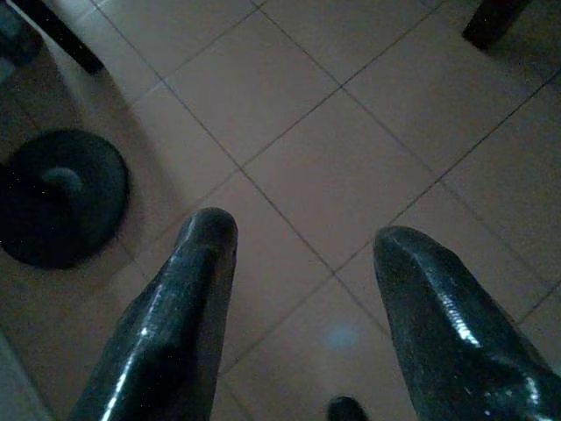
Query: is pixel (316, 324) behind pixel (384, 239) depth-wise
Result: yes
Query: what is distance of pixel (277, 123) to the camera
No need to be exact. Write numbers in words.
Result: seventy-eight centimetres
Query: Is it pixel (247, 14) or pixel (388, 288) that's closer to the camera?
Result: pixel (388, 288)
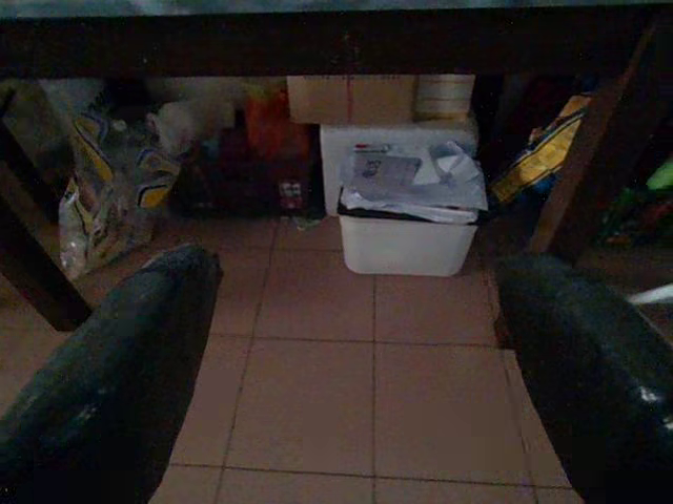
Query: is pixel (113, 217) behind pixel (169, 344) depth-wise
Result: yes
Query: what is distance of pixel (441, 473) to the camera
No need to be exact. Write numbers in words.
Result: seventy-five centimetres
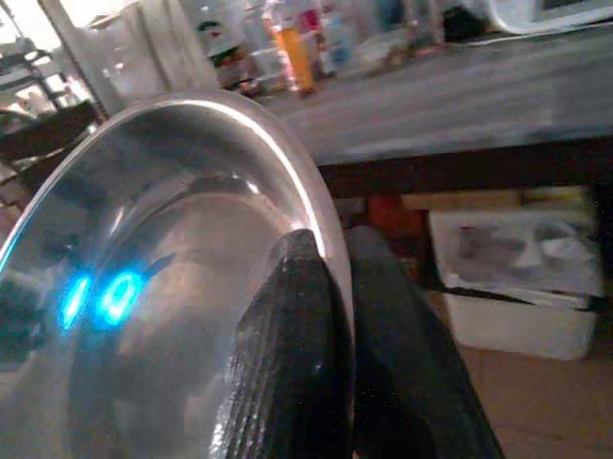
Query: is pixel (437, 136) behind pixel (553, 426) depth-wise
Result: no
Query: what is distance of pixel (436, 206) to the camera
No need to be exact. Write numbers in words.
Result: one hundred five centimetres
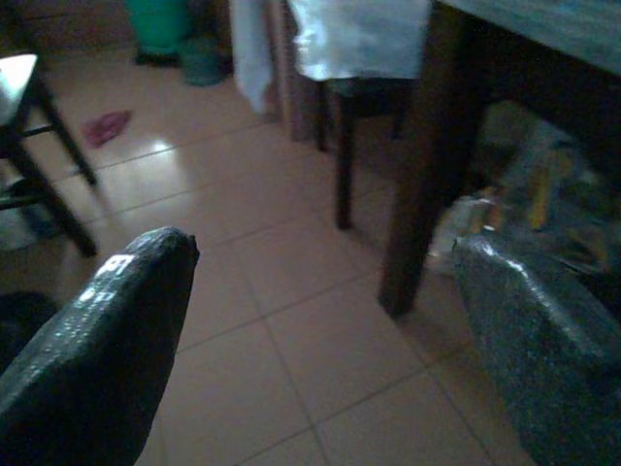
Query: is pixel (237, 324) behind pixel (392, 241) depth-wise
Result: yes
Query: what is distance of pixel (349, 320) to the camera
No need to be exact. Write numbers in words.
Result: ninety-four centimetres
